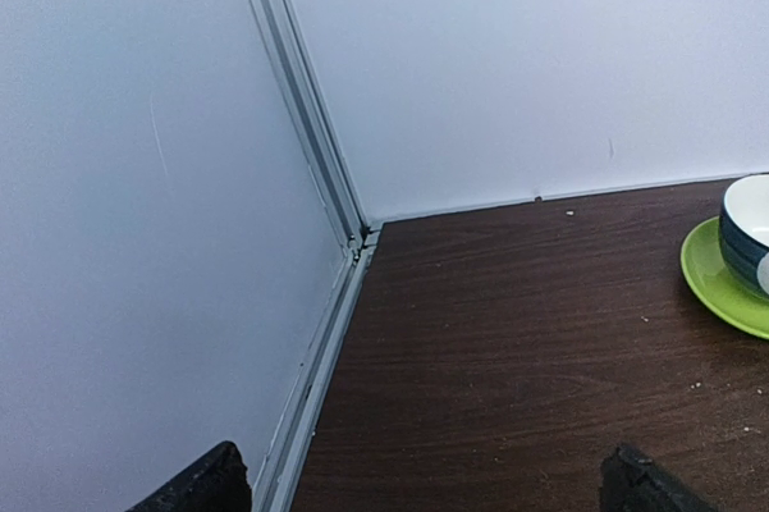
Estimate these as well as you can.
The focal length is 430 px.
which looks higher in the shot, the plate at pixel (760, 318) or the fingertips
The plate at pixel (760, 318).
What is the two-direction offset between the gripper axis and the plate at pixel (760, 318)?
23.4cm to the right, 5.1cm down.
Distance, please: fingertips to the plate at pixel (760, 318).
Roughly 27.3cm.
